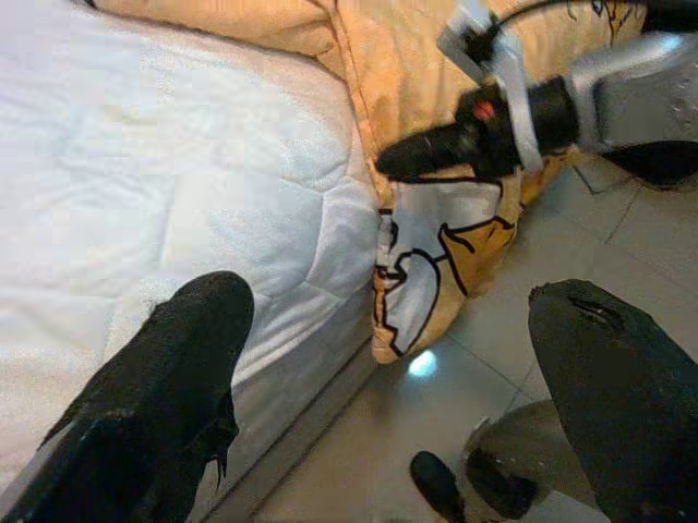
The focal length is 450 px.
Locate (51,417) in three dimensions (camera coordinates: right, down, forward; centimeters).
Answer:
(-18.5, 9.4, 27.2)

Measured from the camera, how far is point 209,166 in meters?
0.38

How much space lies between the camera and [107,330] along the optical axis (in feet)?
0.97

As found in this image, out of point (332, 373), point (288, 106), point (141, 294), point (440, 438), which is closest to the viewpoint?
point (141, 294)

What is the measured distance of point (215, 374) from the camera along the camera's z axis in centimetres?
8.2

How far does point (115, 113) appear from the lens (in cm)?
39.4

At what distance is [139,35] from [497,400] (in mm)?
871

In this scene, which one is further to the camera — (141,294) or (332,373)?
(332,373)

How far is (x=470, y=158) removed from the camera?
295mm

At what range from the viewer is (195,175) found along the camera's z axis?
1.209ft

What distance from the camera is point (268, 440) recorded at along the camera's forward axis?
52.4 cm

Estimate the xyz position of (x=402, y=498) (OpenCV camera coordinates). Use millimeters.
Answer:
(92, 432, 816)

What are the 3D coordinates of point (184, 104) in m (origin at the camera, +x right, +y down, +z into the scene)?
(-0.156, -0.149, 0.411)

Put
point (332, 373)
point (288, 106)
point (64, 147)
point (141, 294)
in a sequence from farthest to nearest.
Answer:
point (332, 373) > point (288, 106) > point (64, 147) > point (141, 294)

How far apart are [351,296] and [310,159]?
0.467ft

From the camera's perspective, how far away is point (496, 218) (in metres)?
0.52

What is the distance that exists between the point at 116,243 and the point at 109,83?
189 millimetres

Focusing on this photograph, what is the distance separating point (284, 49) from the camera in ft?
1.51

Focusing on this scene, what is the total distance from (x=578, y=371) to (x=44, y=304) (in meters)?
0.32

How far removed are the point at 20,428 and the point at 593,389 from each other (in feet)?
1.03

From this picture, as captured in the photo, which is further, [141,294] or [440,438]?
[440,438]

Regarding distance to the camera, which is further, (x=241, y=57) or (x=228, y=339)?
(x=241, y=57)
